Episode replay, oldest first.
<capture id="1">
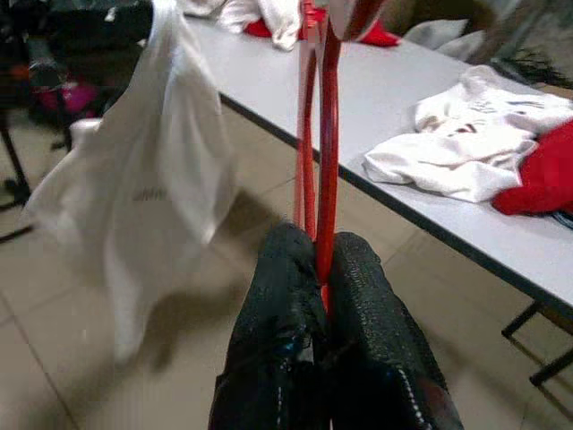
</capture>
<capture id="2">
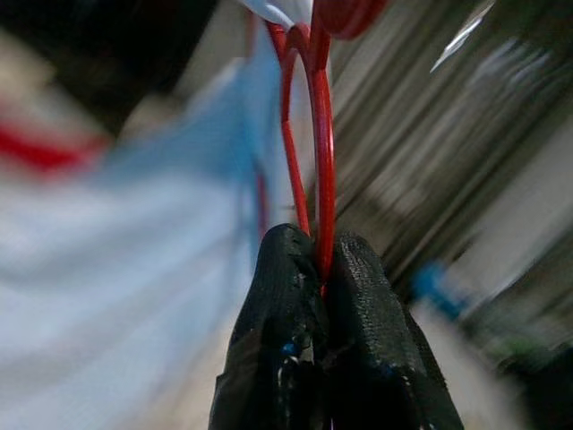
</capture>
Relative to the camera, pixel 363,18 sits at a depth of 6.0 cm.
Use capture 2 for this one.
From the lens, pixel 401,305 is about 7.0 cm away.
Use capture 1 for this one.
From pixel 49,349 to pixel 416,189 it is 95.3 cm.
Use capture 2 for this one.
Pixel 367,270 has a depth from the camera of 7.4 cm.
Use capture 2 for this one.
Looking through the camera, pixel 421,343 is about 6.3 cm away.
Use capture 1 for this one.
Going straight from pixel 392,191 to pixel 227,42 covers 46.5 cm.
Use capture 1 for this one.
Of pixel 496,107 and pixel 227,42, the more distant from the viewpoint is pixel 227,42.
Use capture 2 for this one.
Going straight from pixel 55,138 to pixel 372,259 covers 105.5 cm.
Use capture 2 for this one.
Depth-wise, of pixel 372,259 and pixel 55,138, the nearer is pixel 372,259.
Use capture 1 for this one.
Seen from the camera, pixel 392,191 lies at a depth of 38.3 cm.
